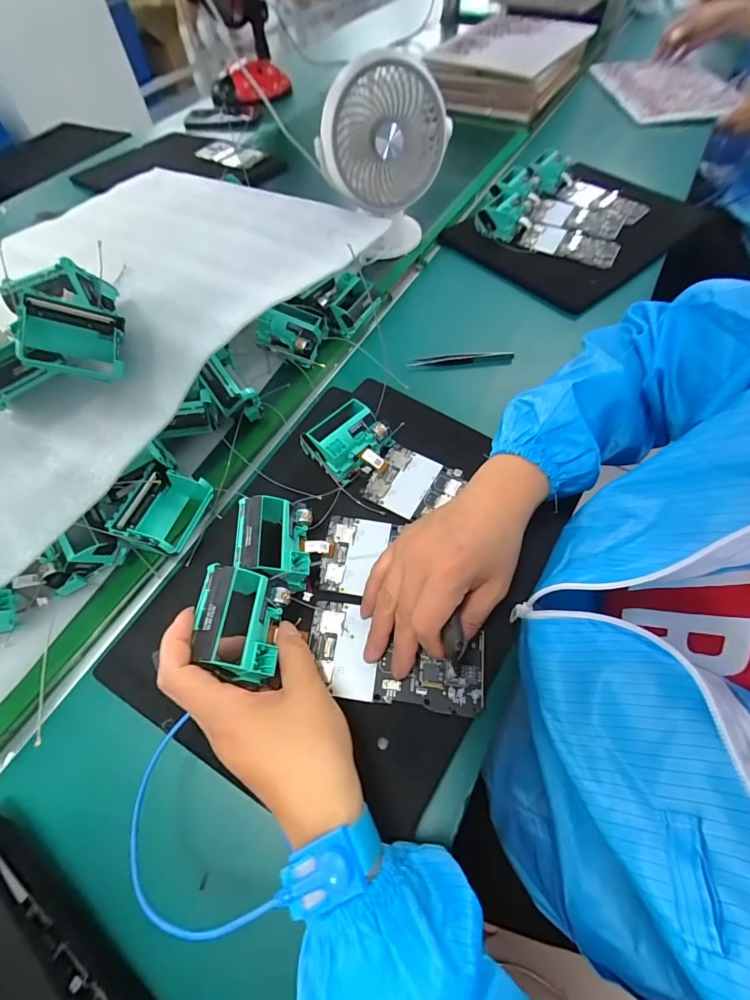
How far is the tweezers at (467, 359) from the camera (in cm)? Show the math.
Edges: (408, 363), (514, 356)
Actual size across the line of sight ≈ 12.6 cm
Size in pixels = √((514 - 408)² + (363 - 356)²) = 106 px
Focal length ≈ 420 px
Depth = focal length × actual size / size in pixels = 420 × 12.6 / 106 = 49.9 cm
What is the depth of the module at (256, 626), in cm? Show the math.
Edges: (249, 569), (228, 681)
Actual size across the line of sight ≈ 7.3 cm
Size in pixels = √((249 - 228)² + (681 - 569)²) = 114 px
Depth = focal length × actual size / size in pixels = 420 × 7.3 / 114 = 26.9 cm
